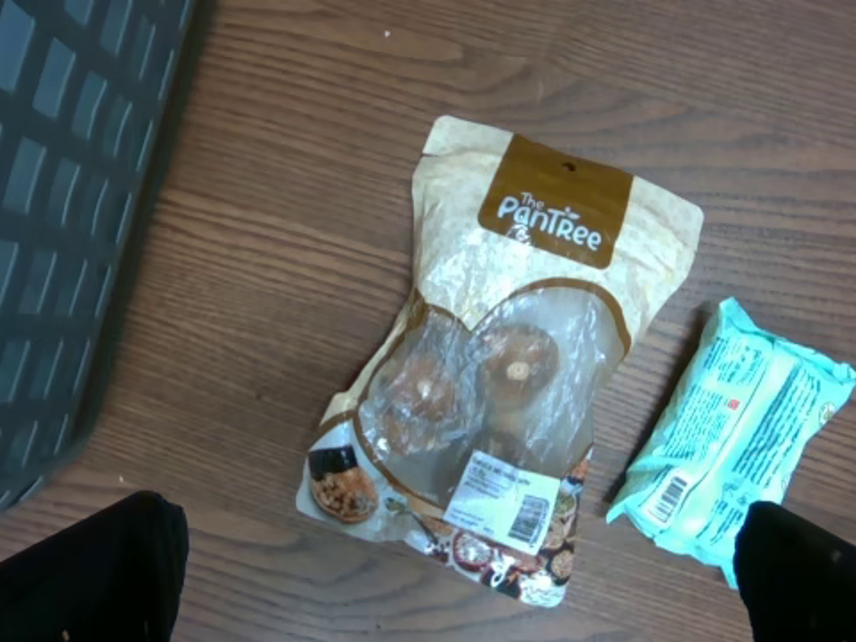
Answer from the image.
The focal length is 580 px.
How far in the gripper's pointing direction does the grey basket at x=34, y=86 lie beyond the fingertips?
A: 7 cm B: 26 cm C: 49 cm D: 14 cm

D

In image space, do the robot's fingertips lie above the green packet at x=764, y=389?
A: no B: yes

A

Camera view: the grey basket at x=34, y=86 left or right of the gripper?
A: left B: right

A

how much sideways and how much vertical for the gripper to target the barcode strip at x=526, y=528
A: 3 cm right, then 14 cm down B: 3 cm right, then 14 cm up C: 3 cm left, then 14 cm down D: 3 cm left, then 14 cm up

A

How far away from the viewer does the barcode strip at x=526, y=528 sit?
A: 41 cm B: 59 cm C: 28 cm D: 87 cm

C

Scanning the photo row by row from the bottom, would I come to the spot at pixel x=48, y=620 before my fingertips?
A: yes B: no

A

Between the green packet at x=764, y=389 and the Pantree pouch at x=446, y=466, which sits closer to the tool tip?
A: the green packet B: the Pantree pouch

B

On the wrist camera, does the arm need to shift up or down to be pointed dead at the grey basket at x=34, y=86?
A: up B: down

A

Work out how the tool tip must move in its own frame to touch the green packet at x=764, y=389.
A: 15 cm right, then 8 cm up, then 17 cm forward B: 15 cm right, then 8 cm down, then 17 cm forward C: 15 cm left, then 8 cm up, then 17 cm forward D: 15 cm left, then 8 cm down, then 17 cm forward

B

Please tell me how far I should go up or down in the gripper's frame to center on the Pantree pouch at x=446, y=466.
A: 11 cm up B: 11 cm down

B

